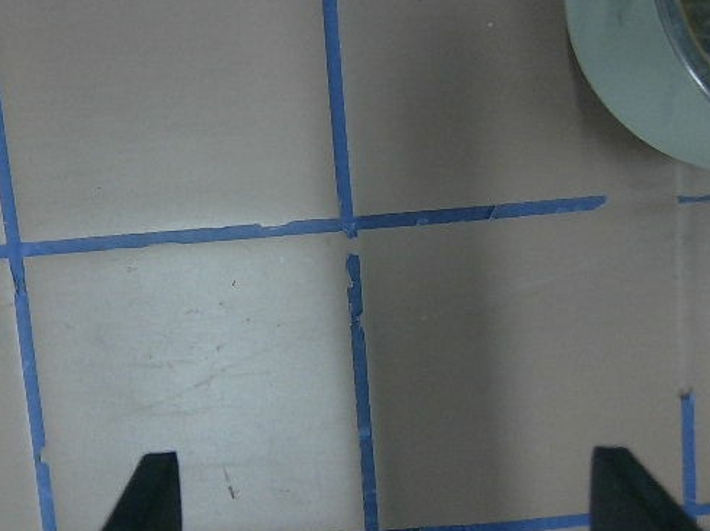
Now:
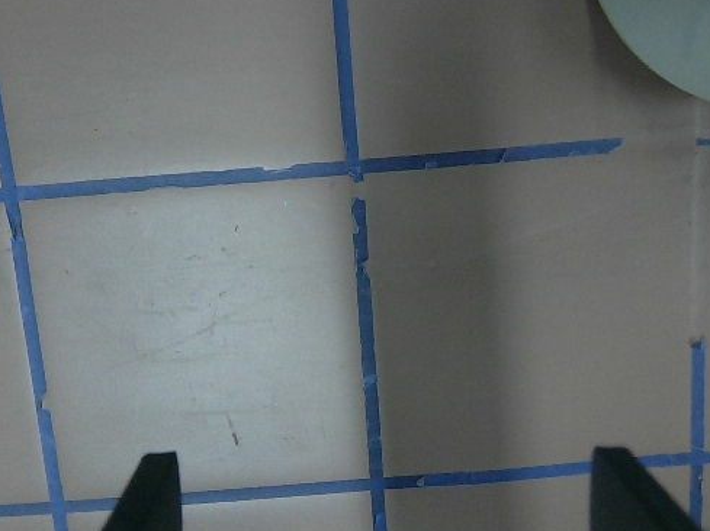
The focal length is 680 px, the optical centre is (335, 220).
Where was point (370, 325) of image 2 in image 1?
[365, 378]
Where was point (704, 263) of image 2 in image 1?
[690, 316]
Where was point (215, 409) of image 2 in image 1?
[212, 462]
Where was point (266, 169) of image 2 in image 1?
[263, 225]
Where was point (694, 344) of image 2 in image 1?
[683, 396]
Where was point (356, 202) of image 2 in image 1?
[350, 257]
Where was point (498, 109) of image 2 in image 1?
[487, 168]
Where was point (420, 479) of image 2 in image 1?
out of view
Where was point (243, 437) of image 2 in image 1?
[239, 490]
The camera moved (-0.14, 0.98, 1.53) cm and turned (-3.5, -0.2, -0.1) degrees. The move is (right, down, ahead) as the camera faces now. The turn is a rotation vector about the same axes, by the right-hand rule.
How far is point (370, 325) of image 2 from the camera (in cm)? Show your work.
Match in image 1: (365, 378)
Lens distortion: small
Corrected for the turn = (365, 378) rotated by (3.5, 0.2, 0.1) degrees = (367, 335)
Disparity in y = 335 − 325 = 10 px
Pixels from centre = 335 − 220 = 115 px
Depth = (focal length × move down − pixels from centre × move ahead) / disparity = (680 × 0.98 − 115 × 1.53) / 10 = (666.4 − 175.95) / 10 = 490.45 / 10 = 49.0 cm
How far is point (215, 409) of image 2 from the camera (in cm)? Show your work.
Match in image 1: (212, 462)
Lens distortion: small
Corrected for the turn = (212, 462) rotated by (3.5, 0.2, 0.1) degrees = (216, 416)
Disparity in y = 416 − 409 = 7 px, too small to triangulate
Depth by eye ≈ 50.2 cm
